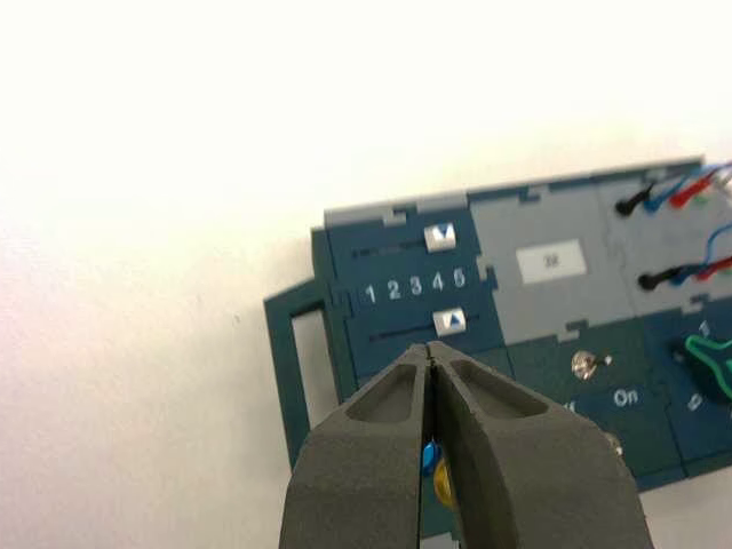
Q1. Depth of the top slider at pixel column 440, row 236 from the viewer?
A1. 12.5 in

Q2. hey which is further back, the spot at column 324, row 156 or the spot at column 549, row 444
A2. The spot at column 324, row 156

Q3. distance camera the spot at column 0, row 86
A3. 16.6 in

